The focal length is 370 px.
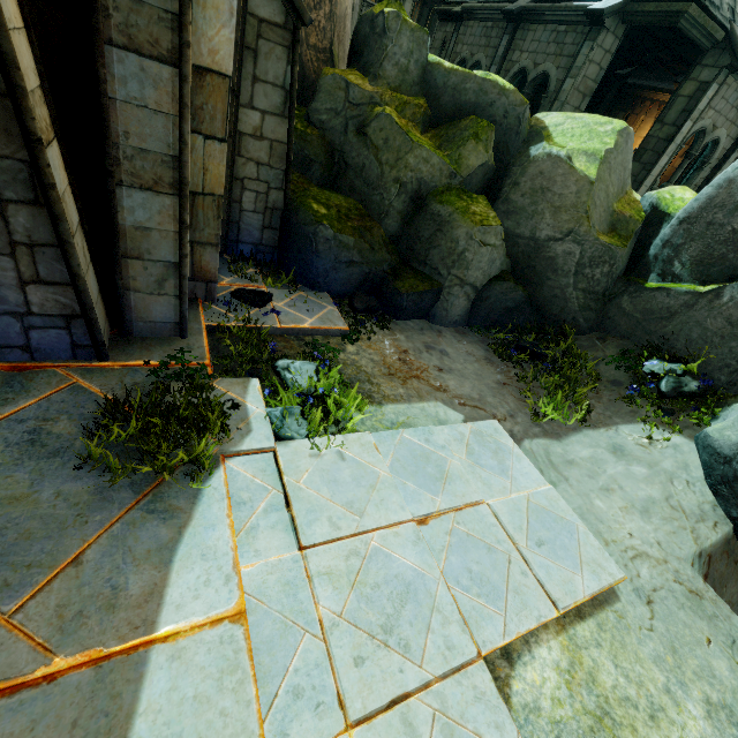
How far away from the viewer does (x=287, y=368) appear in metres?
4.86

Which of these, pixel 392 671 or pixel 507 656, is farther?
pixel 507 656

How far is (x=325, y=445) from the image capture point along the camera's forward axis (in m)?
4.00

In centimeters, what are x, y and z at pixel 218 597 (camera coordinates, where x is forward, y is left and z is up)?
(264, 108, -164)

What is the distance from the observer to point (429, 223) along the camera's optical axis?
700cm

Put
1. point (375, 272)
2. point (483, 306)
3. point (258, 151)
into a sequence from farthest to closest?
point (483, 306) → point (375, 272) → point (258, 151)

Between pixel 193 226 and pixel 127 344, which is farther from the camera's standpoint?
pixel 193 226

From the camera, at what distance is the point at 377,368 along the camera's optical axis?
581 cm

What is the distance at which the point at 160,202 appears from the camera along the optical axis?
3.78m

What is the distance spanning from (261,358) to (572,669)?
4639 mm

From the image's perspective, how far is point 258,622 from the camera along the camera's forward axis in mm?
2615

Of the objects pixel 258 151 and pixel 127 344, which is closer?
pixel 127 344

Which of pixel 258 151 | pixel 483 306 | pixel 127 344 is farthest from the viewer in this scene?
pixel 483 306

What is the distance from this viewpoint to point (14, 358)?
11.9 feet

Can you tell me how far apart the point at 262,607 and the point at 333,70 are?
8914 mm

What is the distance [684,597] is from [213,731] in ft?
15.8

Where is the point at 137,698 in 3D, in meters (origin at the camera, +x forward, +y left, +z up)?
(2.14, 1.34, -1.91)

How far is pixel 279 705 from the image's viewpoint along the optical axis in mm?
2314

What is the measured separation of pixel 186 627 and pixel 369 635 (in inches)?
50.2

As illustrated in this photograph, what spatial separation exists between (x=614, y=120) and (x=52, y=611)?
11188 millimetres

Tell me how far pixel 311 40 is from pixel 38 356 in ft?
26.1

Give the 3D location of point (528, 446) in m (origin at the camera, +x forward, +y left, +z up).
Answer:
(5.39, -2.33, -1.14)

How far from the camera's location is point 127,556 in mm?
2662
